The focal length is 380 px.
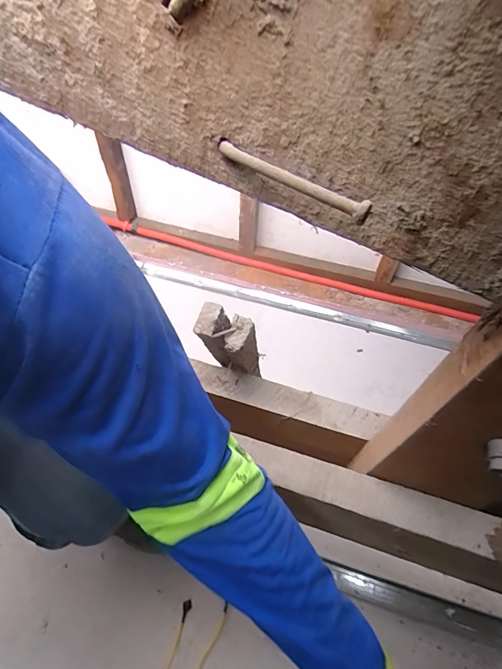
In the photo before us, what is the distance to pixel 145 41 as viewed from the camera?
0.498 feet

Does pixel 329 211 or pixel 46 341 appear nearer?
pixel 46 341

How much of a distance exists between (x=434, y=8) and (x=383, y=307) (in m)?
1.093

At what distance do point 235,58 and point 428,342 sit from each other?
111.6 cm

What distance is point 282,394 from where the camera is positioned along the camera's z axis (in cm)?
48.2

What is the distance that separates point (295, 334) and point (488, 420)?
0.915 meters

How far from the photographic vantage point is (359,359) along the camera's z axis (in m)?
1.124

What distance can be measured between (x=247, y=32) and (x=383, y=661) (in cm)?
43.6

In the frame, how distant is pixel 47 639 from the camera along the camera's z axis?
693mm

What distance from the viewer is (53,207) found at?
15.7 cm

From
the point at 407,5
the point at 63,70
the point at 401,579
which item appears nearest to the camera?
the point at 407,5

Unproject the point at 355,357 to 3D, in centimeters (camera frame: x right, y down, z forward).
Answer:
(30.9, 6.6, 112.6)

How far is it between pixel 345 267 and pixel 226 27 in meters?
1.083

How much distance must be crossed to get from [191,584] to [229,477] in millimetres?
602

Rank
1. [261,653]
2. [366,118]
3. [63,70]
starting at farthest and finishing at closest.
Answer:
[261,653] → [63,70] → [366,118]

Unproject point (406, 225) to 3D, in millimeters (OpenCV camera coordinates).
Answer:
(71, -50, 175)

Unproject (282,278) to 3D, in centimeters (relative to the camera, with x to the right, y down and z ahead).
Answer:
(10.1, -17.6, 120.5)

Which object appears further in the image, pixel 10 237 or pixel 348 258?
pixel 348 258

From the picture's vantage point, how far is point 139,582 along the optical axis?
0.752m

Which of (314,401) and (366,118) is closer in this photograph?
(366,118)

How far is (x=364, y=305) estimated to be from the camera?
1.164 meters

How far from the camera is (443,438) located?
0.311 meters

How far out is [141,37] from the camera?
0.496ft
